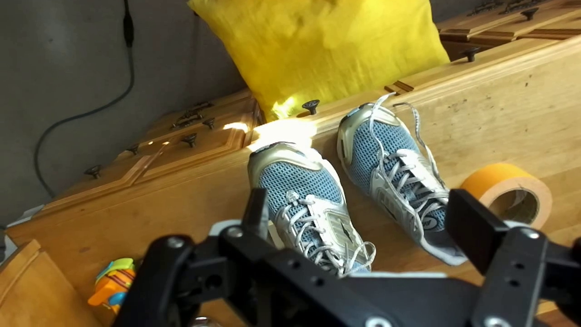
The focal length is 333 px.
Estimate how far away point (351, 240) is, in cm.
39.9
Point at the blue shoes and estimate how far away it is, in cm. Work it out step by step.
Location: (302, 184)
Edges: (277, 231), (344, 192)
Size in pixels = √((344 - 277)² + (231 - 192)²) = 78 px
Real size ≈ 9.7 cm
Distance from the camera = focal length · real size / size in pixels = 333 · 9.7 / 78 = 41.4 cm
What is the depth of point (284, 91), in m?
0.692
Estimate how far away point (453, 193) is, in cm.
15.1
